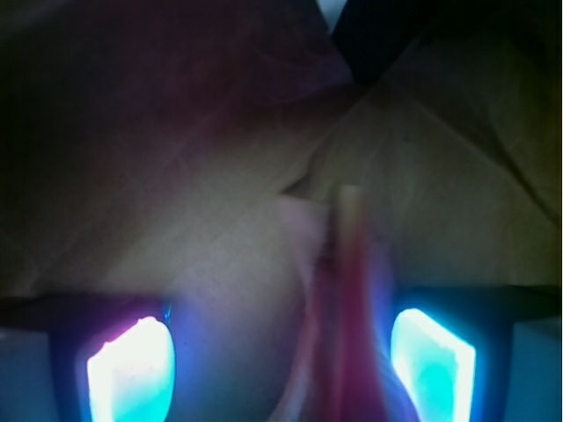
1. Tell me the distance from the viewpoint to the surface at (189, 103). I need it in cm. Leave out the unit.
6.4
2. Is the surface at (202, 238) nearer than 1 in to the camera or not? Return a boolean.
false
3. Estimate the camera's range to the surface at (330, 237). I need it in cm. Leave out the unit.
6.7
